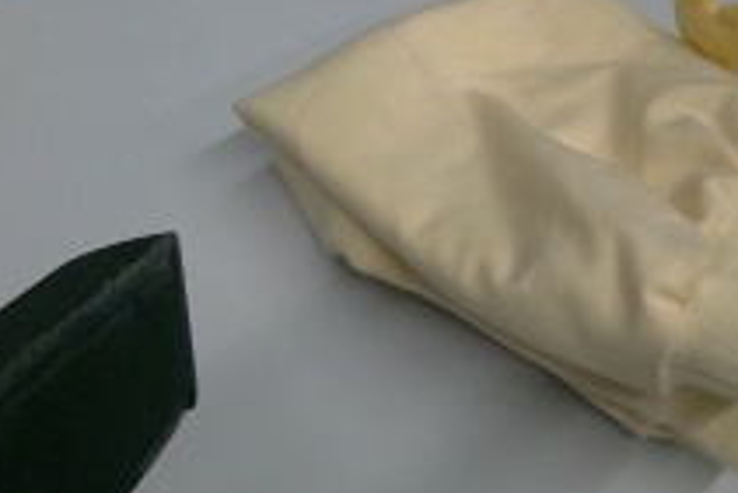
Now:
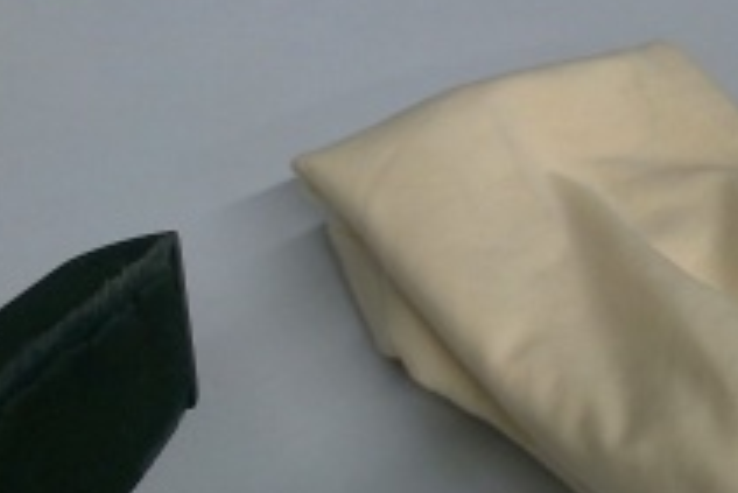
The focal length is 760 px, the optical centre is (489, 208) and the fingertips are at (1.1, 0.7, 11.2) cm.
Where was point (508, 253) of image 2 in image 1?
[422, 155]
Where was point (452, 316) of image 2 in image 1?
[371, 208]
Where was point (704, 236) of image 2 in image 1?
[600, 121]
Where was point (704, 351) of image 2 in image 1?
[572, 201]
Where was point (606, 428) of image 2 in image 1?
[497, 272]
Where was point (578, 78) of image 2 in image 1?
[485, 5]
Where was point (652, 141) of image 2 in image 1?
[555, 51]
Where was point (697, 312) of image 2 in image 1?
[570, 175]
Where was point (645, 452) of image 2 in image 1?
[527, 285]
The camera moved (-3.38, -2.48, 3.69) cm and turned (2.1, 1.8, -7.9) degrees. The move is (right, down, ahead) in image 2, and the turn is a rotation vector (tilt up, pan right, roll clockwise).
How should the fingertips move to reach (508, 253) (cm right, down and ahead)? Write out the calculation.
Match in image 1: (422, 155)
Lens distortion: small
Without the rotation = (422, 155) rotated by (-2.1, -1.8, 7.9) degrees = (404, 172)
Shift in x = 404 − 508 = -104 px
Pixels from centre = 404 − 489 = -85 px
Depth = (focal length × move right − pixels from centre × move ahead) ÷ shift = (760 × (-3.38) − (-85) × 3.69) ÷ (-104) = (-2568.8 − (-313.65)) ÷ (-104) = -2255.15 ÷ (-104) = 21.7 cm
Right of the camera = (x − centre x) × depth ÷ focal length = (508 − 489) × 21.7 ÷ 760 = 0.5 cm
Down from the camera = (y − centre y) × depth ÷ focal length = (253 − 208) × 21.7 ÷ 760 = 1.3 cm
Offset = (right, down, depth) − fingertips = (0.5, 1.3, 21.7) − (1.1, 0.7, 11.2) = (-0.6, 0.6, 10.5) cm
Would closing now pinch that exact spot? no
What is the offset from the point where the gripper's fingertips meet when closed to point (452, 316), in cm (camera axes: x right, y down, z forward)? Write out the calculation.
Match in image 1: (371, 208)
Lens distortion: small
Without the rotation = (371, 208) rotated by (-2.1, -1.8, 7.9) degrees = (346, 218)
Shift in x = 346 − 452 = -106 px
Pixels from centre = 346 − 489 = -143 px
Depth = (focal length × move right − pixels from centre × move ahead) ÷ shift = (760 × (-3.38) − (-143) × 3.69) ÷ (-106) = (-2568.8 − (-527.67)) ÷ (-106) = -2041.13 ÷ (-106) = 19.3 cm
Right of the camera = (x − centre x) × depth ÷ focal length = (452 − 489) × 19.3 ÷ 760 = -0.9 cm
Down from the camera = (y − centre y) × depth ÷ focal length = (316 − 208) × 19.3 ÷ 760 = 2.7 cm
Offset = (right, down, depth) − fingertips = (-0.9, 2.7, 19.3) − (1.1, 0.7, 11.2) = (-2.0, 2.0, 8.1) cm
Would closing now pinch that exact spot? no
